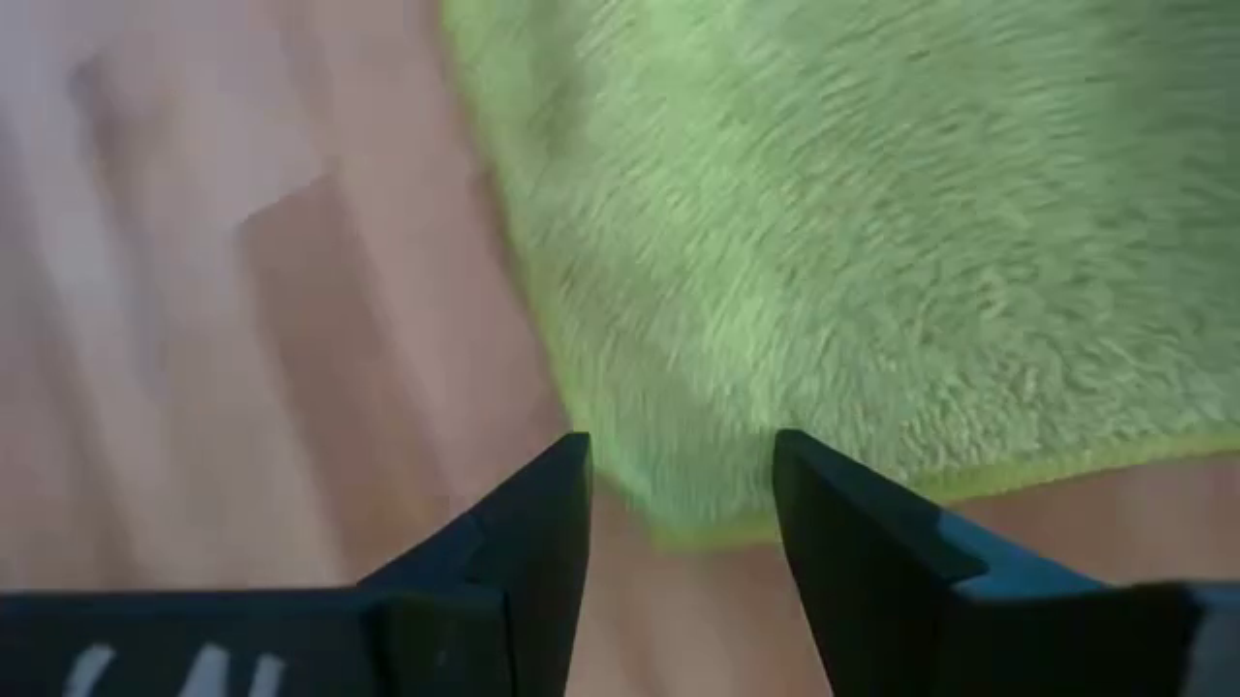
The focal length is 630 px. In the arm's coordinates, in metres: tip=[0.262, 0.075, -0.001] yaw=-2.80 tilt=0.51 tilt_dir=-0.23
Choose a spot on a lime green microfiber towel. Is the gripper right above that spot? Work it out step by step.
Lime green microfiber towel: pixel (872, 206)
Where the gripper would land: (703, 446)
Error right in the picture ≈ 0.028 m
Error up in the picture ≈ 0.043 m
Picture right, in the arm's axes = (cos(yaw), sin(yaw)) = (cos(-2.80), sin(-2.80)) = (-0.942, -0.335)
Picture up, in the arm's axes = (-sin(yaw), cos(yaw)) = (0.335, -0.942)
Move = error right × picture right + error up × picture up = 0.028 × (-0.942, -0.335) + 0.043 × (0.335, -0.942) = (-0.012, -0.050) m
Goal = tip + move = (0.262, 0.075) + (-0.012, -0.050) = (0.250, 0.025) m
Distance to move = √((-0.012)² + (-0.050)²) = 0.051 m
Lined up (within 0.02 m)? 0.051 ≥ 0.02, so no
